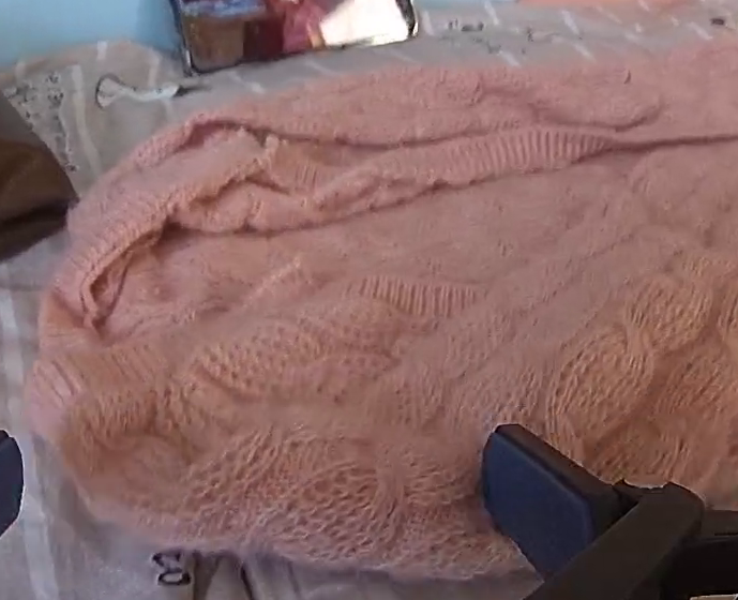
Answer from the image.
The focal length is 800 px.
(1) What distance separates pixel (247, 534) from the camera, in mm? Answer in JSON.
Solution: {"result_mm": 153}
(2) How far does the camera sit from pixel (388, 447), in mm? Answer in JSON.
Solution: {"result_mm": 164}
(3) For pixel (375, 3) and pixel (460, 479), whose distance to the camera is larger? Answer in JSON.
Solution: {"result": "pixel (375, 3)"}
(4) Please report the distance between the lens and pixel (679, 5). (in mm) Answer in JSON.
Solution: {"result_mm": 552}
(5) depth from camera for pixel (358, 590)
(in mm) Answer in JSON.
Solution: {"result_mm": 151}
